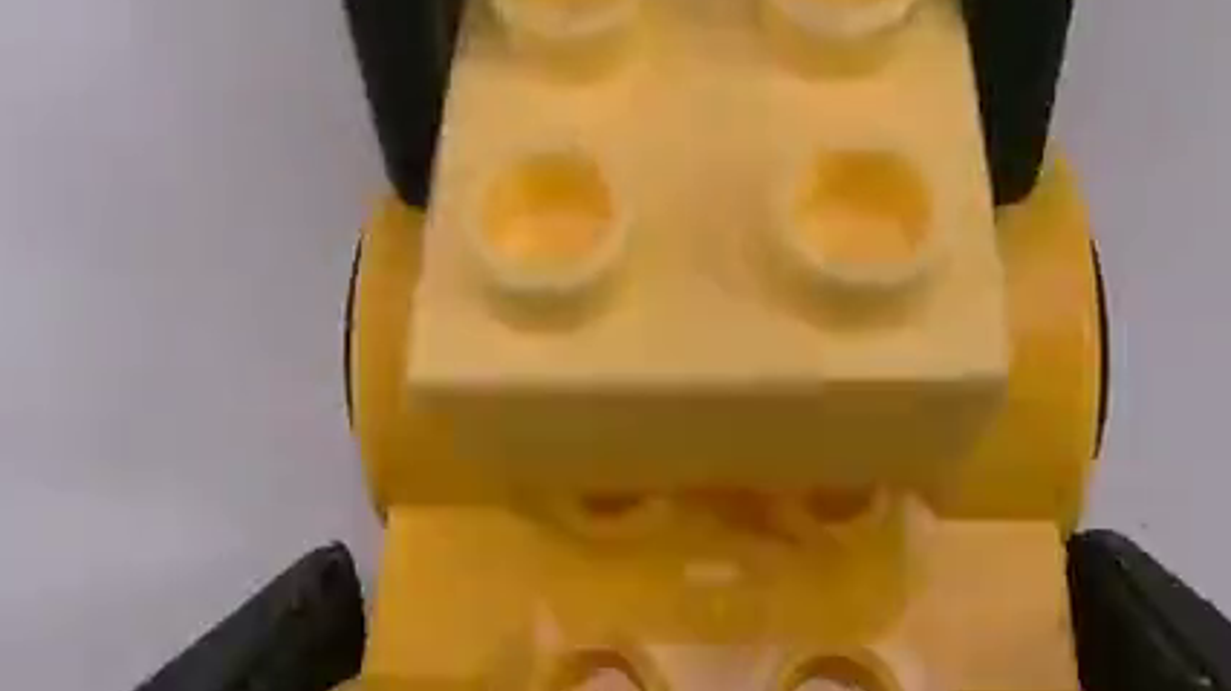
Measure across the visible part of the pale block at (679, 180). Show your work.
Physical size ≈ 3.3 cm
Opposite edges: (434, 180), (986, 180)
Apparent size = 986 - 434 = 552 px
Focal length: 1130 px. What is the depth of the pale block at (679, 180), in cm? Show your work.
Distance = focal length * physical size / apparent size = 1130 * 3.3 / 552 = 6.8 cm
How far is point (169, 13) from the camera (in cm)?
13.9
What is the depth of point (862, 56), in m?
0.07
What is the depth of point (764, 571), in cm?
8.1
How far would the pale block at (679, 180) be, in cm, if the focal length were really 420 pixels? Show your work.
Distance = focal length * physical size / apparent size = 420 * 3.3 / 552 = 2.5 cm
